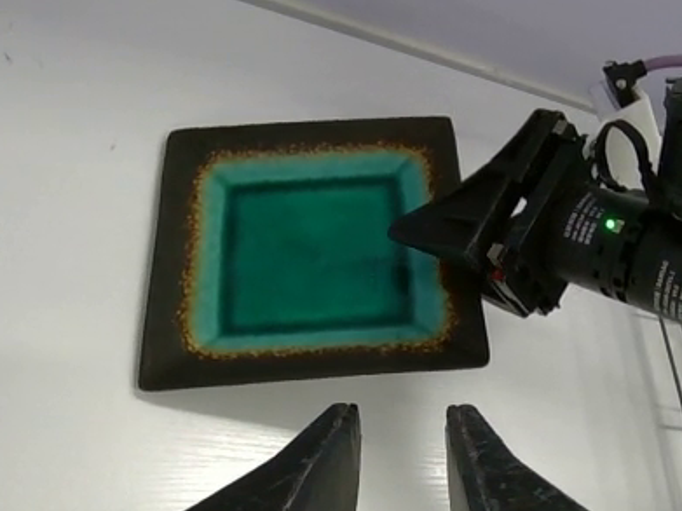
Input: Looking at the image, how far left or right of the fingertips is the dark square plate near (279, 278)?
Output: 8.4 centimeters left
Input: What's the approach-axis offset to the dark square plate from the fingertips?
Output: Around 21.3 centimeters
